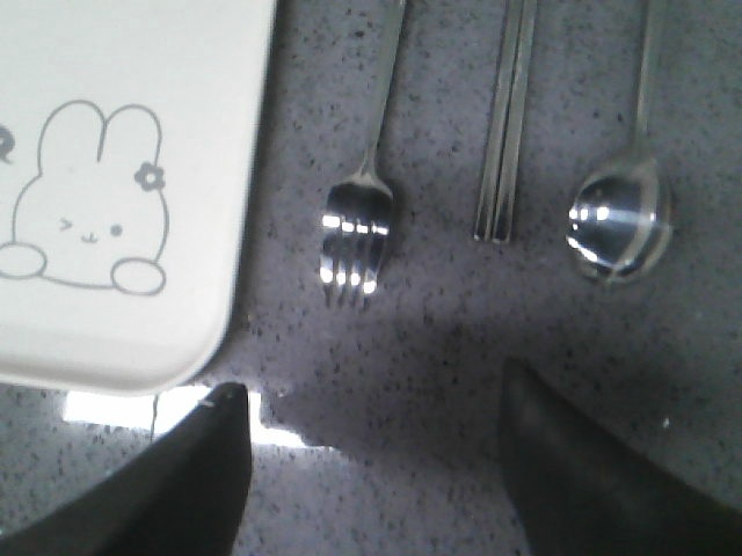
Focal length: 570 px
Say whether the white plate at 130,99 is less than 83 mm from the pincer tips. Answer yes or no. No.
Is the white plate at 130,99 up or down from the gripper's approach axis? Up.
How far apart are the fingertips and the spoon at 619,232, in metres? 0.138 m.
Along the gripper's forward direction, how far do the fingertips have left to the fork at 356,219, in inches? 4.0 in.
